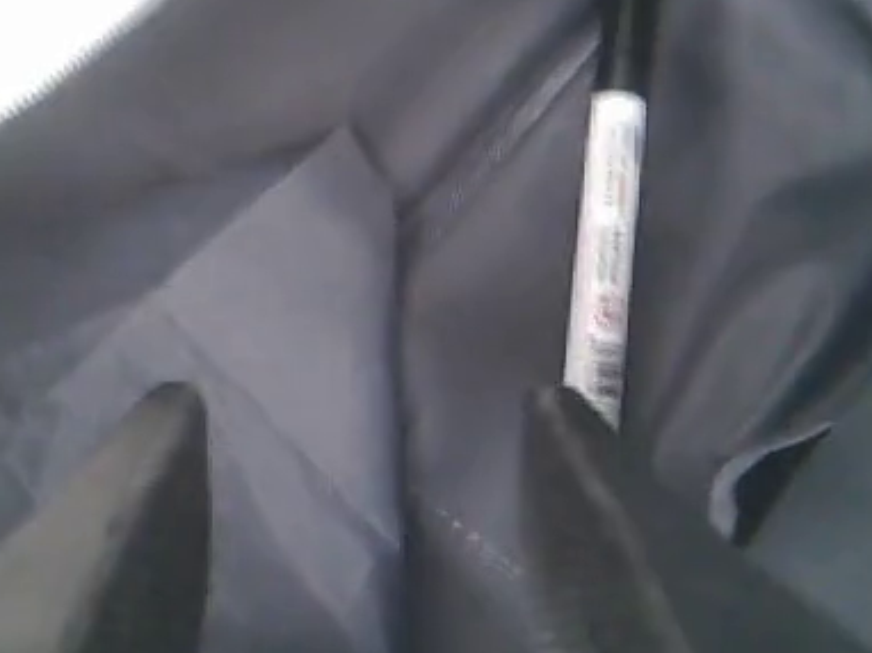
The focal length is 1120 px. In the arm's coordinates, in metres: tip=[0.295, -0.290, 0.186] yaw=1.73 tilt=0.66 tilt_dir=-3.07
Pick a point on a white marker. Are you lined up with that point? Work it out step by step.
White marker: pixel (608, 229)
Spot straight below the gripper: (322, 488)
Offset right in the image: about 0.065 m
Offset up in the image: about 0.056 m
Image right, in the arm's axes = (cos(yaw), sin(yaw)) = (cos(1.73), sin(1.73)) = (-0.159, 0.987)
Image up, in the arm's axes = (-sin(yaw), cos(yaw)) = (-0.987, -0.159)
Move = offset right * image right + offset up * image up = 0.065 * (-0.159, 0.987) + 0.056 * (-0.987, -0.159) = (-0.066, 0.055) m
New position = tip + move = (0.295, -0.290) + (-0.066, 0.055) = (0.229, -0.235) m
Length of the move = sqrt((-0.066)^2 + 0.055^2) = 0.086 m
Lined up (within 0.02 m)? 0.086 >= 0.02, so no
